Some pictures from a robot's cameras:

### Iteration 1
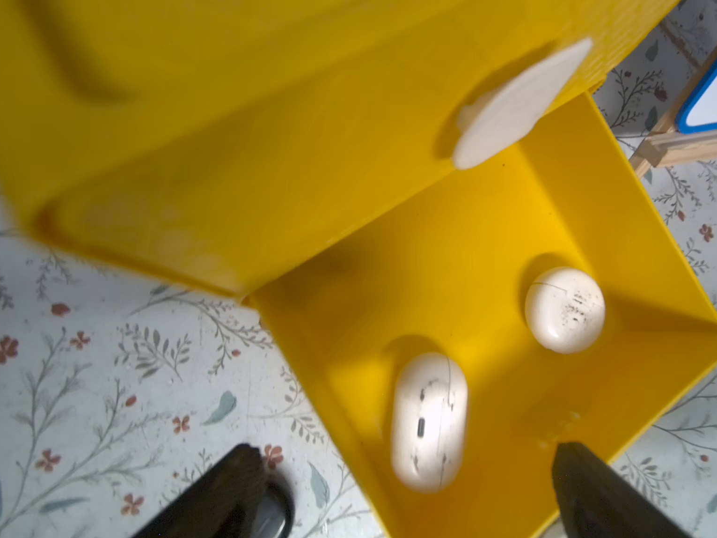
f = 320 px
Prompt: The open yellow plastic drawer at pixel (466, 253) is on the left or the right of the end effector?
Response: right


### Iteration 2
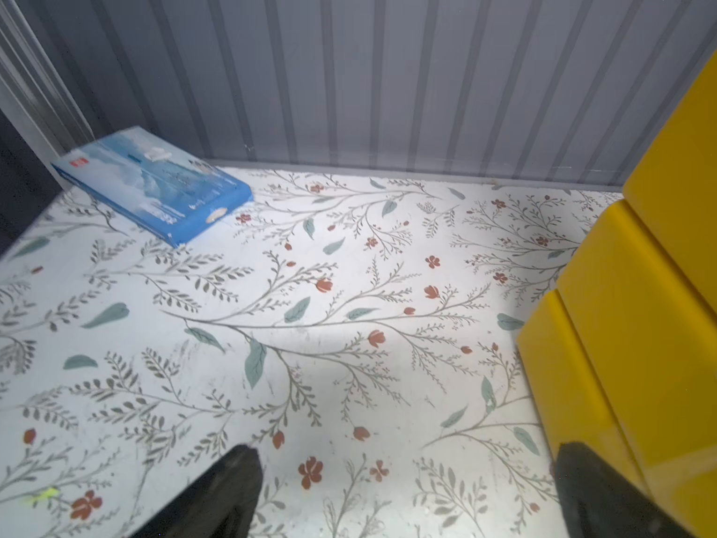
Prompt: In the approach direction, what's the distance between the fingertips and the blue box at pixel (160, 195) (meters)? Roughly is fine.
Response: ~0.27 m

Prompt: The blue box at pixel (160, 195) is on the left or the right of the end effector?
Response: left

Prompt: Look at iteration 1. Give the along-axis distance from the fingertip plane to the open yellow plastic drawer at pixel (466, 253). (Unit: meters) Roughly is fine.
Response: ~0.12 m

